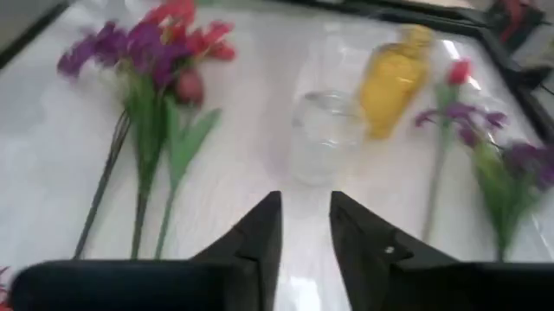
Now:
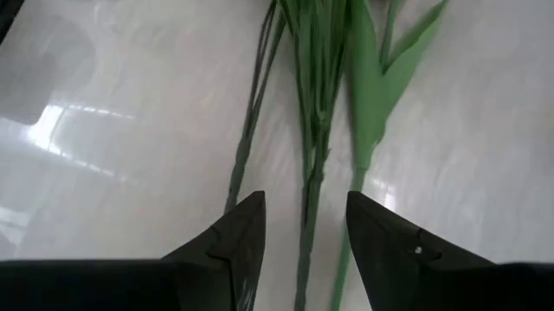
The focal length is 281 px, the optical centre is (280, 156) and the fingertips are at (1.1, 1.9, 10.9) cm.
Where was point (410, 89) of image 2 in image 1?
[202, 149]
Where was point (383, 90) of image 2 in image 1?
[185, 146]
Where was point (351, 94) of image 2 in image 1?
[170, 152]
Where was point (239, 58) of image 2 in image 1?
[99, 134]
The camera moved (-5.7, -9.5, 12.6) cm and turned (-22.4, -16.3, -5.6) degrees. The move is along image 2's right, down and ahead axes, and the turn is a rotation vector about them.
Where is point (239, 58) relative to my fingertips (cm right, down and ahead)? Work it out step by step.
In image 1: (99, 134)
Lens distortion: small
Without the rotation = (99, 134) rotated by (22.4, 16.3, 5.6) degrees = (192, 10)
Disparity in y = 10 − 58 = -48 px
Pixels from centre = 10 − 156 = -146 px
Depth = (focal length × move down − pixels from centre × move ahead) / disparity = (281 × (-9.5) − (-146) × 12.6) / (-48) = (-2669.5 − (-1839.6)) / (-48) = -829.9 / (-48) = 17.3 cm
Right of the camera = (x − centre x) × depth / focal length = (239 − 280) × 17.3 / 281 = -2.5 cm
Down from the camera = (y − centre y) × depth / focal length = (58 − 156) × 17.3 / 281 = -6.0 cm
Offset = (right, down, depth) − fingertips = (-2.5, -6.0, 17.3) − (1.1, 1.9, 10.9) = (-3.6, -7.9, 6.4) cm
Between the fingers? no
